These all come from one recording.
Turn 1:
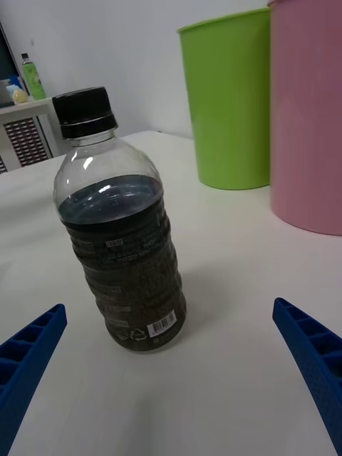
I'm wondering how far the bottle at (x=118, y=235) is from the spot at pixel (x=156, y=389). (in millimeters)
115 mm.
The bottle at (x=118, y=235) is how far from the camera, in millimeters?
159 mm.
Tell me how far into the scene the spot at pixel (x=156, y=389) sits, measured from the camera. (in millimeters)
192 mm.
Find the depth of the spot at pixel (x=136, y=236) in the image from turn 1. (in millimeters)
164 mm.
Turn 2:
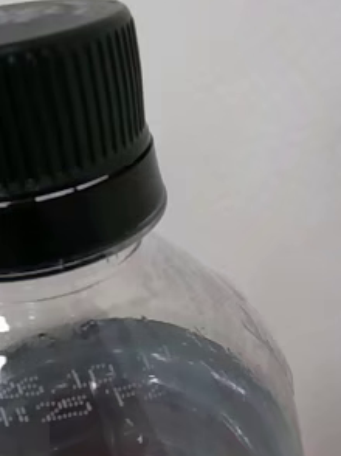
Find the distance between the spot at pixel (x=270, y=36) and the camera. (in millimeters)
240 mm.
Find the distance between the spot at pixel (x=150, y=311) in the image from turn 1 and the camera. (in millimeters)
193 mm.
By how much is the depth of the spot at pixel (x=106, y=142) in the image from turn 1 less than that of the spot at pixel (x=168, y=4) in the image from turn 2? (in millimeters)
101 mm.
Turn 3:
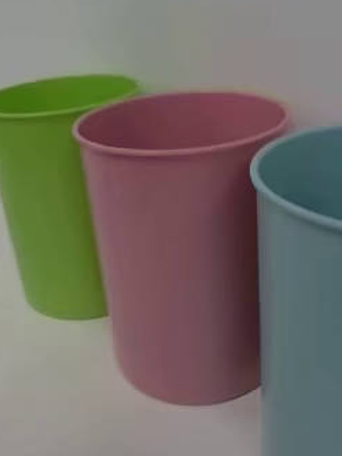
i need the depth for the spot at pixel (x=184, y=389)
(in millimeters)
440 mm.
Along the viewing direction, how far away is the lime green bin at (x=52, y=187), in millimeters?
490 mm.
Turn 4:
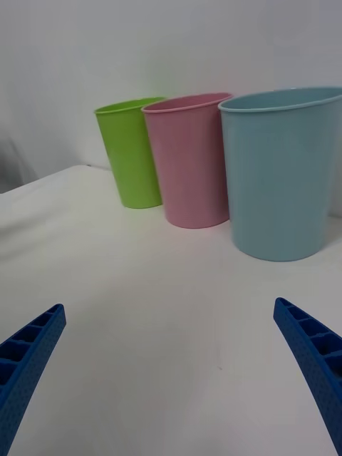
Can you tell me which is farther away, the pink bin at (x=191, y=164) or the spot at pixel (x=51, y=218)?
The spot at pixel (x=51, y=218).
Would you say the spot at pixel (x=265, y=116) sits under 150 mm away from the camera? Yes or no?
No.
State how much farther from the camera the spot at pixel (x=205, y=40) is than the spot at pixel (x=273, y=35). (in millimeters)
79 mm.
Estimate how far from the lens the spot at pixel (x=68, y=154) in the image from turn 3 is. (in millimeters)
473 mm.
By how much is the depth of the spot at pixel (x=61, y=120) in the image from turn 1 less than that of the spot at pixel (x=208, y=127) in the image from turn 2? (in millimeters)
120 mm.
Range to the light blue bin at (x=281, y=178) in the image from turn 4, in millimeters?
357 mm.
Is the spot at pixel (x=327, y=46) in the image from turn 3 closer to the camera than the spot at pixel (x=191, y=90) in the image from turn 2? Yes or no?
No.
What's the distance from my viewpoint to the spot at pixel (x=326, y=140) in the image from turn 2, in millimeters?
243 mm.
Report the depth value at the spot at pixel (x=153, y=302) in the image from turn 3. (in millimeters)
407 mm.
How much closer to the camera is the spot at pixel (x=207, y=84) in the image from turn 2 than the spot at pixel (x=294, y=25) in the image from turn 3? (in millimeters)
172 mm.
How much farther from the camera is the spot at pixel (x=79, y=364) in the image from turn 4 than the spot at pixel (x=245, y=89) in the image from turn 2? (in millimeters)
74 mm.
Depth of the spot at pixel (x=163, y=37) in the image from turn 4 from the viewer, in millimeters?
583 mm.
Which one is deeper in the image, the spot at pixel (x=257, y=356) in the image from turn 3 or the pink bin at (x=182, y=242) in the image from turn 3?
The spot at pixel (x=257, y=356) in the image from turn 3.
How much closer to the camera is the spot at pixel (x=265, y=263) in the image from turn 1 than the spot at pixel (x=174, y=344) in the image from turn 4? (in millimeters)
45 mm.
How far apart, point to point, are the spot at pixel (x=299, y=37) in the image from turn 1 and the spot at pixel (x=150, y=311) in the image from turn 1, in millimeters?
257 mm.
